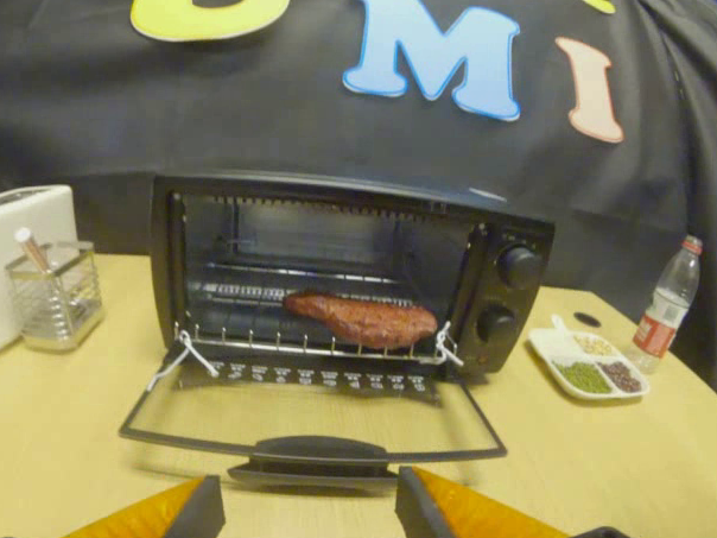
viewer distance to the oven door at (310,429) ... 29.3cm.
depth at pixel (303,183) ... 28.5cm.
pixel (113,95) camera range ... 50.1cm.
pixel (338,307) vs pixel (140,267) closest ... Pixel (338,307).
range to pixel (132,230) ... 58.8cm.
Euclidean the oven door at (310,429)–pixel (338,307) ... 12.7cm.
